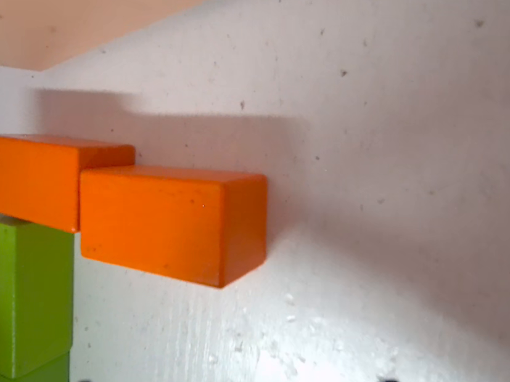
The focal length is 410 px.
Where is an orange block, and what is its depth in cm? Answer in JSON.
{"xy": [176, 223], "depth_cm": 12.6}
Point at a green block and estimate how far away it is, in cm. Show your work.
Location: (24, 252)
Edges: (23, 221), (23, 374)
Size in pixels = 374 - 221 = 153 px
Physical size ≈ 6.2 cm
Depth = focal length * physical size / size in pixels = 410 * 6.2 / 153 = 16.6 cm
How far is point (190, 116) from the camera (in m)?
0.156
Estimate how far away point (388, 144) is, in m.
0.123
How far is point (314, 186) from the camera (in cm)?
13.4
